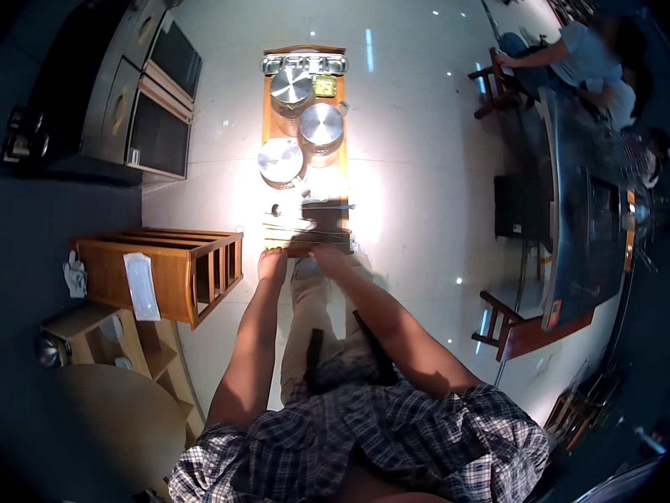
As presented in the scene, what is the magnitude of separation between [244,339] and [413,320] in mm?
276

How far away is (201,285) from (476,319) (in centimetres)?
173.2

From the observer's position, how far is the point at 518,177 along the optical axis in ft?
4.542

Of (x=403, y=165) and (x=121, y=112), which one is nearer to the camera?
(x=121, y=112)

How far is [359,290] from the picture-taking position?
1.588 ft

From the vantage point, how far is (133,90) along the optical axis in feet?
2.039

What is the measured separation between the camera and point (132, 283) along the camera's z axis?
684 millimetres

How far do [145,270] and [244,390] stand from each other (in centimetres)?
66.2

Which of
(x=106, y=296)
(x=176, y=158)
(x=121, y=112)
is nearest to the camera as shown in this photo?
(x=121, y=112)

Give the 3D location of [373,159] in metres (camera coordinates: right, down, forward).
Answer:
(0.210, -0.503, 1.329)

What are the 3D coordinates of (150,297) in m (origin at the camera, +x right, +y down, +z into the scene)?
(-0.622, 0.163, 0.693)

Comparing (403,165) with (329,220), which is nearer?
(329,220)

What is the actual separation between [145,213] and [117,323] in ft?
2.238

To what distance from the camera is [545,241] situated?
4.994 ft

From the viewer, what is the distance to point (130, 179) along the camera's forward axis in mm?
1052

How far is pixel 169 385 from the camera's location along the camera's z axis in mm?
1315

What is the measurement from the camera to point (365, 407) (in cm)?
26.0

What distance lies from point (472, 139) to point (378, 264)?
3.351 ft

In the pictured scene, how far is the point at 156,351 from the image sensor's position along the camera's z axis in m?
1.296

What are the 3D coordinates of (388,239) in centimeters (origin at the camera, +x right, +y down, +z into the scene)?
(30.2, -6.9, 141.5)

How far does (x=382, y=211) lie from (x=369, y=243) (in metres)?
0.192

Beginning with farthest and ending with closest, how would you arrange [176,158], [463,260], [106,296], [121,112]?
[463,260] → [176,158] → [106,296] → [121,112]
